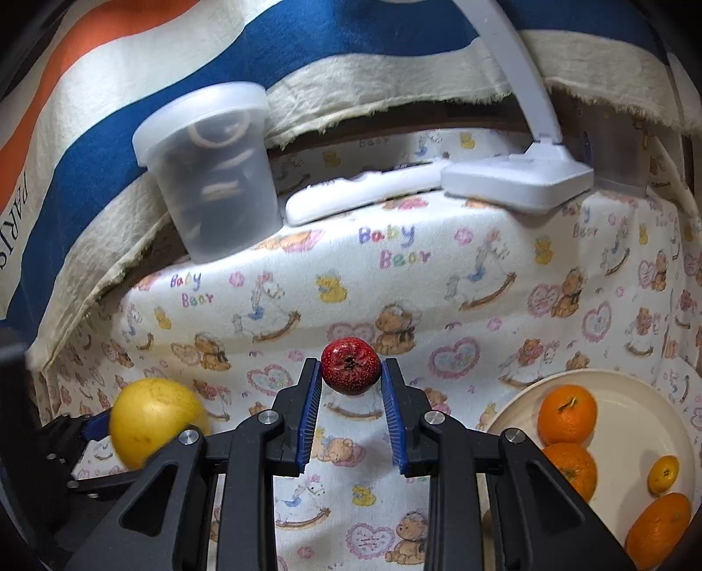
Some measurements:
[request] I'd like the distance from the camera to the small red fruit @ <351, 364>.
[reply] 4.6 in.
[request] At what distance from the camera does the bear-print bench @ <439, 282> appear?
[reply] 5.8 in.
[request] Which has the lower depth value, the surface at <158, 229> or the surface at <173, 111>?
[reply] The surface at <173, 111>.
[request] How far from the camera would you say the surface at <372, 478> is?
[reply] 6.0 in.
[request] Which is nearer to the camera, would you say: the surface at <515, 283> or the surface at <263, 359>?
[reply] The surface at <515, 283>.
